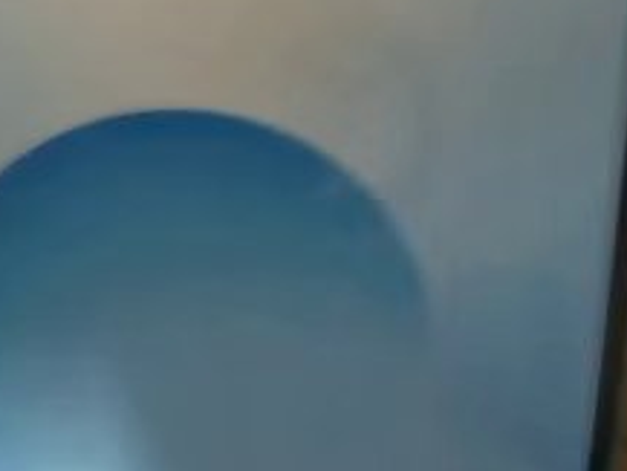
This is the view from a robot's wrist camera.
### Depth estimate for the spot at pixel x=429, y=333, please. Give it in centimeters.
8 cm

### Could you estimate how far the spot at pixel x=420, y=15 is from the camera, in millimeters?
73 mm

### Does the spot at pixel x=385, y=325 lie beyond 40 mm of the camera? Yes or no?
yes

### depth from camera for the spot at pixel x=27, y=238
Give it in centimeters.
7 cm

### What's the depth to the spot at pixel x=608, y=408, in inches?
4 in

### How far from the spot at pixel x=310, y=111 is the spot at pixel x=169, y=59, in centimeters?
1 cm

